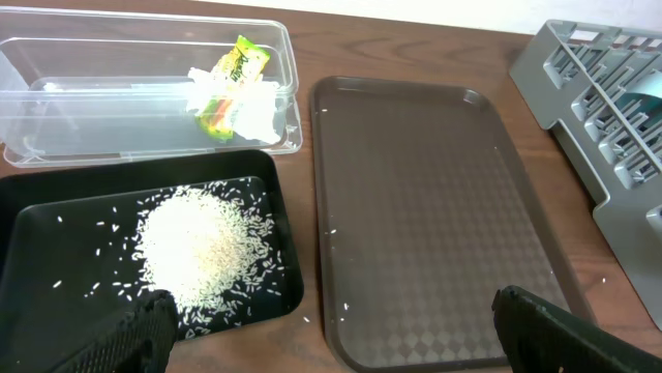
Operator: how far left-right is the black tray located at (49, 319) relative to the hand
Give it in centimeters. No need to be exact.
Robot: Left: 25 centimeters
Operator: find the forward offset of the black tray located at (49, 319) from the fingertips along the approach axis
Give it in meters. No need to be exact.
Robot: 0.14 meters
